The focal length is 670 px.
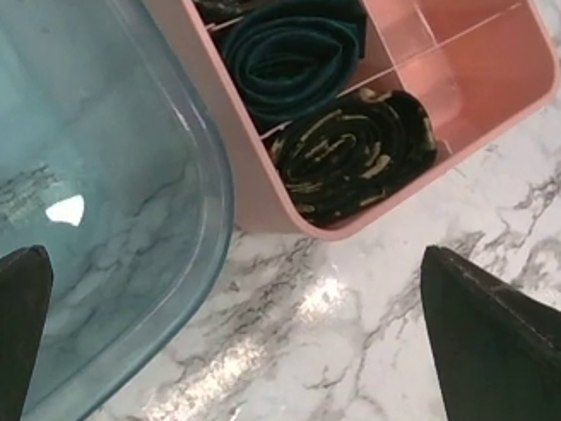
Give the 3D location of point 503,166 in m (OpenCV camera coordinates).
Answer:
(0.172, -0.034, 0.522)

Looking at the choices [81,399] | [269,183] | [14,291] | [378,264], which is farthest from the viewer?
[378,264]

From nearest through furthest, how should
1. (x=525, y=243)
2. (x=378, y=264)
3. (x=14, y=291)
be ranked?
(x=14, y=291) < (x=378, y=264) < (x=525, y=243)

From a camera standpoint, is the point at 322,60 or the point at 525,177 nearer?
the point at 322,60

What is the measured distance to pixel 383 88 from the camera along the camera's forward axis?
393 mm

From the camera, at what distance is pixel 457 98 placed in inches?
19.55

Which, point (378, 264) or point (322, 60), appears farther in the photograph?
point (378, 264)

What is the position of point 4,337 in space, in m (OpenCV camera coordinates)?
(-0.051, 0.023, 0.122)

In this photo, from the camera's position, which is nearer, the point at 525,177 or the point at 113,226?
the point at 113,226

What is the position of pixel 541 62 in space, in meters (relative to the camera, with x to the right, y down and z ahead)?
(0.171, -0.097, 0.440)

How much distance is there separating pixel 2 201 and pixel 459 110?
0.32 meters

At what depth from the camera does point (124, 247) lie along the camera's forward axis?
1.205 feet

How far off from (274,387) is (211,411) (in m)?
0.04

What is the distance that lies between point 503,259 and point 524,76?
13.9 cm

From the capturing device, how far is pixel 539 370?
0.287 ft

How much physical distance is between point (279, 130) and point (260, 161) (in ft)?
0.11

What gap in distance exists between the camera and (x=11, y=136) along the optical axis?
0.34 m

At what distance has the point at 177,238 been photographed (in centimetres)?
38.4

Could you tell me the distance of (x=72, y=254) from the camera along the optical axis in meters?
0.35

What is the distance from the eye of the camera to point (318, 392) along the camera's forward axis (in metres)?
0.42

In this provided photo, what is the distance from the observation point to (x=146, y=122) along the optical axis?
38.1cm

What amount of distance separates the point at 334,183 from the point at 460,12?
0.607 feet

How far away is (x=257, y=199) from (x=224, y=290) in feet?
0.24
